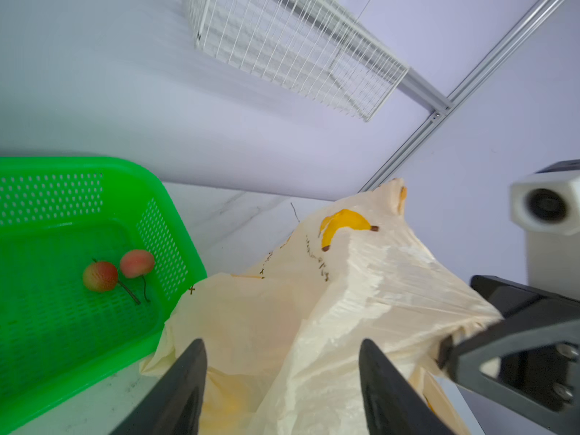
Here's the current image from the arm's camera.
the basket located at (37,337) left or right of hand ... Left.
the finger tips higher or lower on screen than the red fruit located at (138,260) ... Lower.
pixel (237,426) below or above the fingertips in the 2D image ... Below.
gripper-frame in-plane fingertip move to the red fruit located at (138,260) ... Left 0.206 m / down 0.124 m.
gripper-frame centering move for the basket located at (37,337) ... Left 0.280 m / down 0.154 m.
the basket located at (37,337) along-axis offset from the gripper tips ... 0.131 m.
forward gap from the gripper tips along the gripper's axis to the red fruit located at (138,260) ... 0.226 m.
